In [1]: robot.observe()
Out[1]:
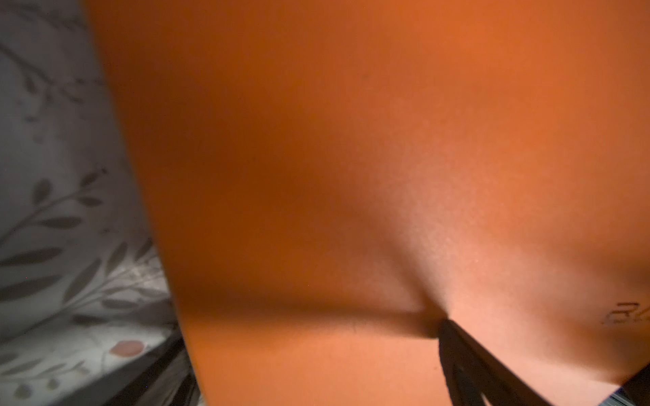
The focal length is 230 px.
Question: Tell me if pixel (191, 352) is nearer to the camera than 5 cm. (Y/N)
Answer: N.

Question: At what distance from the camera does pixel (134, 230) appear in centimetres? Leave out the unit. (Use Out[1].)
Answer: 6.3

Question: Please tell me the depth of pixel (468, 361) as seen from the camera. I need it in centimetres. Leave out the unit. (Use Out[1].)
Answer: 7.5

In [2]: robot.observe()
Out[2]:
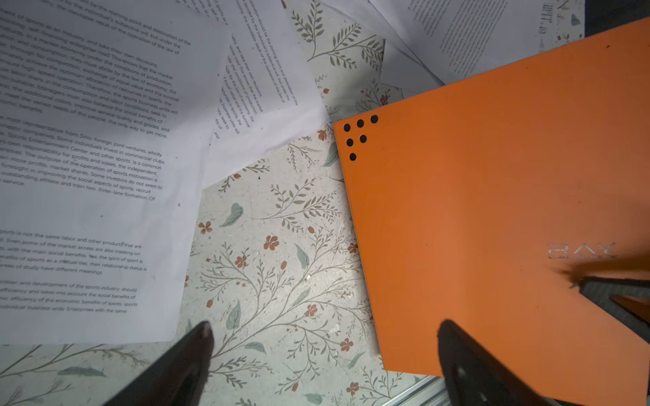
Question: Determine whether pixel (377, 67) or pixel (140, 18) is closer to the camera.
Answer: pixel (140, 18)

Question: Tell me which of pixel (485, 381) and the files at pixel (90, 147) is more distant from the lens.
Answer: files at pixel (90, 147)

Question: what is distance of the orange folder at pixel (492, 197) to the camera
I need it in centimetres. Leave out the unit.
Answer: 20.4

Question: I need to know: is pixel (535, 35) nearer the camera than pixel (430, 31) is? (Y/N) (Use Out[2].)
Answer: N.

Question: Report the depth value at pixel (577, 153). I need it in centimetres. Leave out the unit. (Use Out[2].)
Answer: 17.4

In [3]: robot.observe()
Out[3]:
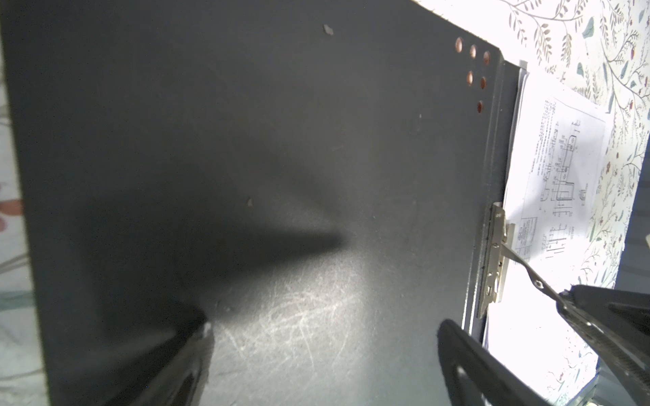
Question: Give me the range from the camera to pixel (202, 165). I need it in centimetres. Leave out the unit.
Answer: 8.6

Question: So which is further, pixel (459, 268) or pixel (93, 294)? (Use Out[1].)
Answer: pixel (459, 268)

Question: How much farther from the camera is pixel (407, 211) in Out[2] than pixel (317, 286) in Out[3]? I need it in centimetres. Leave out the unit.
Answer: 12.1

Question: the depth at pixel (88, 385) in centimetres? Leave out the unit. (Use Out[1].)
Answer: 7.0

